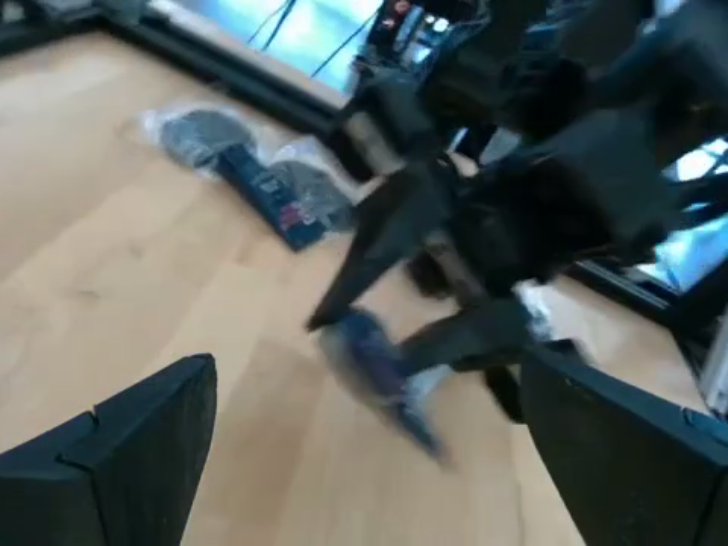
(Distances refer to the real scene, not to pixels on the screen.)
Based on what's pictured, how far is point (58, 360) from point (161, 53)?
1.312 feet

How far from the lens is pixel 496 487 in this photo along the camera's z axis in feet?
1.03

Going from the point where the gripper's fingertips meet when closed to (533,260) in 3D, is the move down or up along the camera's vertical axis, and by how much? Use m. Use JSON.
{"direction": "up", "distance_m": 0.026}

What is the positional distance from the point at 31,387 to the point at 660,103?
0.31 meters

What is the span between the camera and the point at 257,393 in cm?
28.1

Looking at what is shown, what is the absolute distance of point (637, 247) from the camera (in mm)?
186

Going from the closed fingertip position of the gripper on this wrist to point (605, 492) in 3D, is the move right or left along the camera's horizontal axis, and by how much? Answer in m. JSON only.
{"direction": "right", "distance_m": 0.039}

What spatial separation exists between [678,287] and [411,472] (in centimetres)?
47.5

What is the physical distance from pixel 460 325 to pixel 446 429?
14.6 cm

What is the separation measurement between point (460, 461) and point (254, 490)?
138 millimetres

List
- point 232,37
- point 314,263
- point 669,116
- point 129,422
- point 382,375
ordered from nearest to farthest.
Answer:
point 129,422 → point 382,375 → point 669,116 → point 314,263 → point 232,37

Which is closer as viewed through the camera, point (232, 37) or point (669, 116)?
point (669, 116)

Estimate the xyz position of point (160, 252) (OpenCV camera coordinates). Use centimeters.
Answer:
(-13.9, -1.4, 32.3)

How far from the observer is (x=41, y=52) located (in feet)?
1.41

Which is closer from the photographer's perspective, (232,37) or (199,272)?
(199,272)

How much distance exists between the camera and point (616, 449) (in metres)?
0.08

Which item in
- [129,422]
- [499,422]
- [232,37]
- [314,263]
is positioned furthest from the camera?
[232,37]

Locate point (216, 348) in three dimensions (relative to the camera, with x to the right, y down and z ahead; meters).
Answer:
(-0.090, 0.045, 0.290)

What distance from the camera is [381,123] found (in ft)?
0.72

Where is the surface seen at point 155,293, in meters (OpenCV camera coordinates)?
(-0.131, 0.013, 0.297)

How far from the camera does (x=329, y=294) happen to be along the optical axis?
19.8cm

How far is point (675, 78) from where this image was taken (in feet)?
0.67

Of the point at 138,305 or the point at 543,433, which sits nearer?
the point at 543,433

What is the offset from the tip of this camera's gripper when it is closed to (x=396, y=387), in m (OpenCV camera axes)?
(0.012, 0.024, 0.081)

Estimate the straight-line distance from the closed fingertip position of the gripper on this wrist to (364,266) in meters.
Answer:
0.09

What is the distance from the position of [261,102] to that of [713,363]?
0.55 meters

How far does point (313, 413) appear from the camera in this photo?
0.949ft
